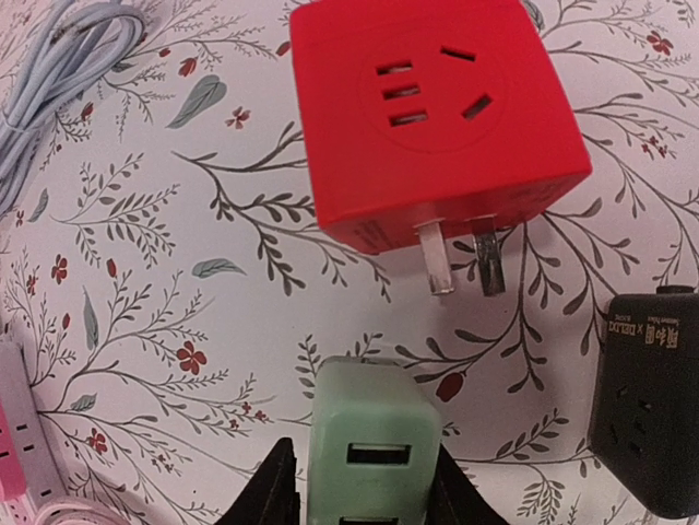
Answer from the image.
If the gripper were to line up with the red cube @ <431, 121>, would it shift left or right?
right
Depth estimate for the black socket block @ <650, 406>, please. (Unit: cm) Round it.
7
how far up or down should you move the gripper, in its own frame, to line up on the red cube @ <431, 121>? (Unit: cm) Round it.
8 up
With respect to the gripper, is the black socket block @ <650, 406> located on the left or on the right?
right
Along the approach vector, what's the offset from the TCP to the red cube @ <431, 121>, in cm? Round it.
1
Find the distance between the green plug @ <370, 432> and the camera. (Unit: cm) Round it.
7
